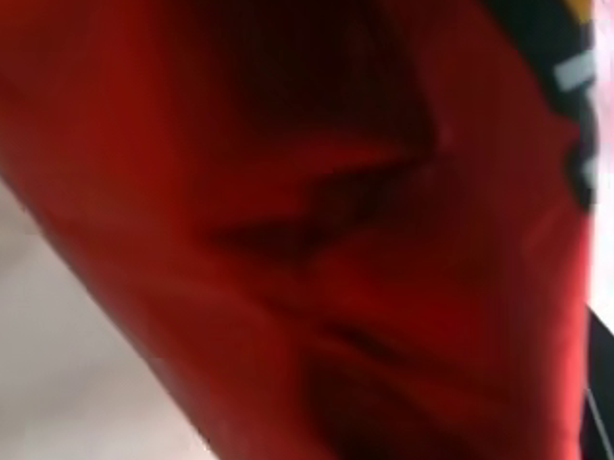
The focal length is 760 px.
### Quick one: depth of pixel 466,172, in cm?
roughly 6.4 cm

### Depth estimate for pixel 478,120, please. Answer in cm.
roughly 6.3 cm

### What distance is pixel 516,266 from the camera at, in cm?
roughly 6.5 cm

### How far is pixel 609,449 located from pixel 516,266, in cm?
roughly 1.8 cm

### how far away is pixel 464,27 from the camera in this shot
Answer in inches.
roughly 2.4 in

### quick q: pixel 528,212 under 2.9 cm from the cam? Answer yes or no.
no

